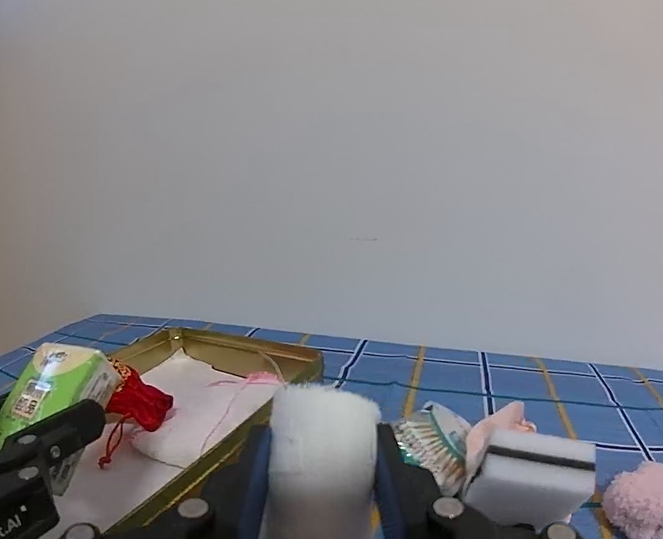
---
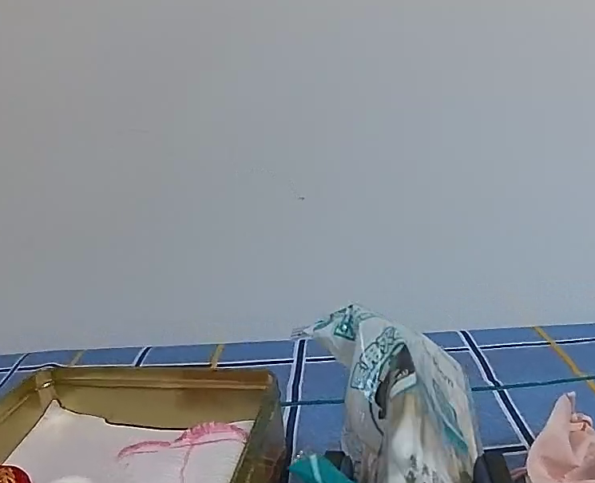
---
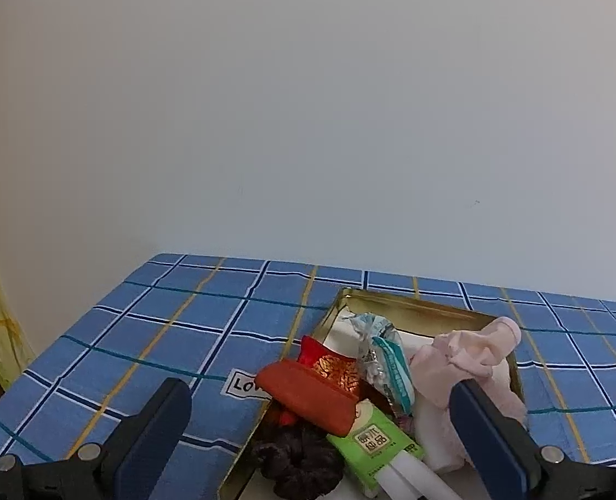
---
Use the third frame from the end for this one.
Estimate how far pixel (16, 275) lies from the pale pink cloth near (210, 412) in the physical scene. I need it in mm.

780

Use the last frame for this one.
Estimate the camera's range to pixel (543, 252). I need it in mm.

491

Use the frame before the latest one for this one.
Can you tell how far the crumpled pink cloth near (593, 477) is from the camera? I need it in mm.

208

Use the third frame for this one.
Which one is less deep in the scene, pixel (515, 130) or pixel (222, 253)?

pixel (515, 130)

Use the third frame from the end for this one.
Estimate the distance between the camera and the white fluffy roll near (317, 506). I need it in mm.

89

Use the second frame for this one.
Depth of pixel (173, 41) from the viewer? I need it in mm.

425

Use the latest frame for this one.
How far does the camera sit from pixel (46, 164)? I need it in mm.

620

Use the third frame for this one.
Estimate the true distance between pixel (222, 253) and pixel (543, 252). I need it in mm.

606

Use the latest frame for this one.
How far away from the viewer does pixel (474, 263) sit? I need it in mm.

538

